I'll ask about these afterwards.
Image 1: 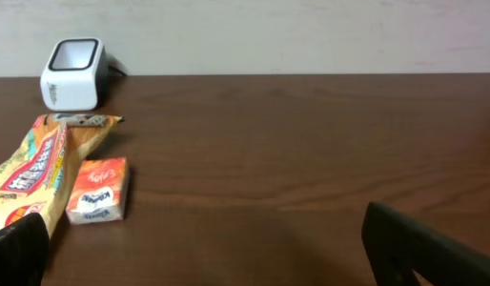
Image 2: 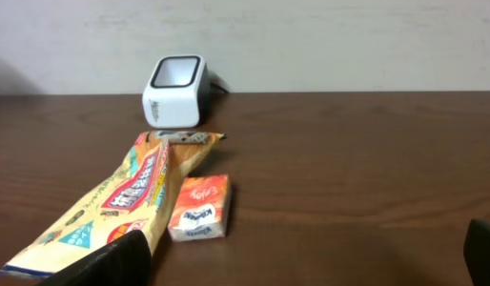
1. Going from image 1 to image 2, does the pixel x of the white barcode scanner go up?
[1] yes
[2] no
[1] yes
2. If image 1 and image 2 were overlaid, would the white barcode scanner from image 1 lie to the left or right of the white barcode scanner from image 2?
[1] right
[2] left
[2] left
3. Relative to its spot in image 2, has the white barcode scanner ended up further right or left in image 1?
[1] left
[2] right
[1] left
